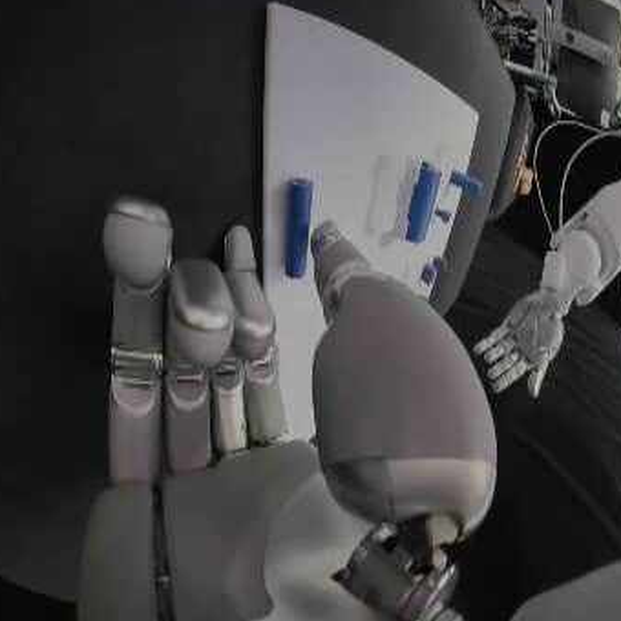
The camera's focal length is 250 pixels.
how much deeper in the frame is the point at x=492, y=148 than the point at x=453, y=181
Approx. 152 millimetres.
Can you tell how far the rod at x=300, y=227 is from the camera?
Approx. 140 millimetres.
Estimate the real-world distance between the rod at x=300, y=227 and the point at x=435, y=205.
Approx. 234 millimetres.
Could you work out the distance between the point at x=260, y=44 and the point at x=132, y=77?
Approx. 63 millimetres.
